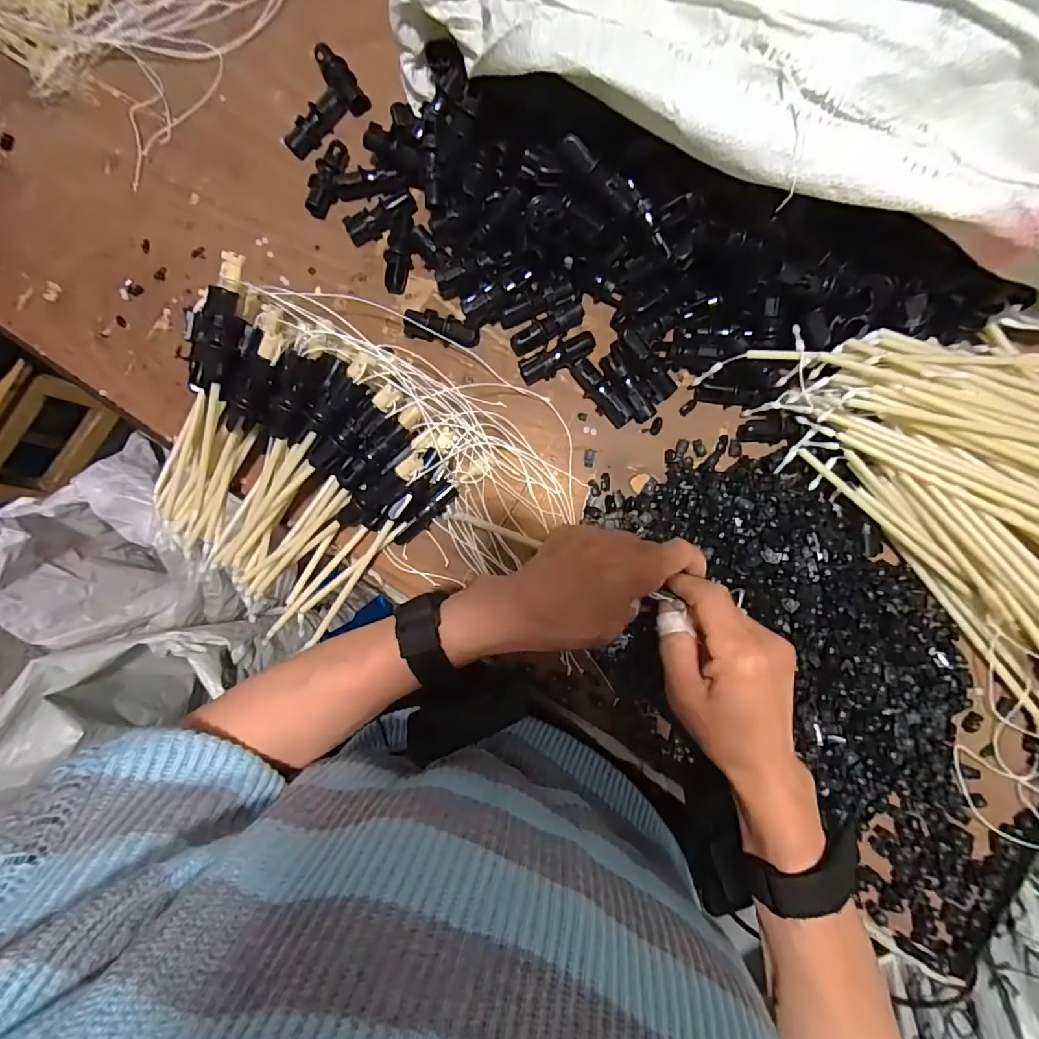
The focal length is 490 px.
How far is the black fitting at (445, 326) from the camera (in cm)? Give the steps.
Edges: (403, 320), (479, 334)
Real size ≈ 6.9 cm
Size in the image = sqrt((479 - 403)^2 + (334 - 320)^2) = 77 px
Distance = focal length * real size / size in the image = 490 * 6.9 / 77 = 43.9 cm
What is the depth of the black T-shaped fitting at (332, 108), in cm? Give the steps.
Edges: (283, 140), (358, 83)
Real size ≈ 8.8 cm
Size in the image = sqrt((358 - 283)^2 + (140 - 83)^2) = 94 px
Distance = focal length * real size / size in the image = 490 * 8.8 / 94 = 45.9 cm
